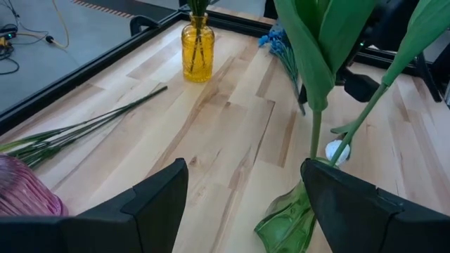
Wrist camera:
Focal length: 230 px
Question: To protect a centred gripper from the broad leaf at (430,17), on which side should a bumper pad go, right or left?
[a] right [b] left
Answer: [a]

Question: From the camera's angle, does the pink vase at (27,199) head right if it's pushed at the broad leaf at (430,17)?
[a] no [b] yes
Answer: [b]

Question: In photo terms, if a rope tied to the thin green stem at (382,88) is pulled rightwards, does the thin green stem at (382,88) move toward the centre or away from the centre?
[a] toward the centre [b] away from the centre
Answer: [b]

Question: If the robot clears objects from right to left in the image, which does it pick first, the pink vase at (27,199) or the thin green stem at (382,88)?
[a] the thin green stem [b] the pink vase
Answer: [a]

Question: To touch the pink vase at (27,199), would the camera have to travel farther than the broad leaf at (430,17) is from it?
[a] yes [b] no
Answer: [a]

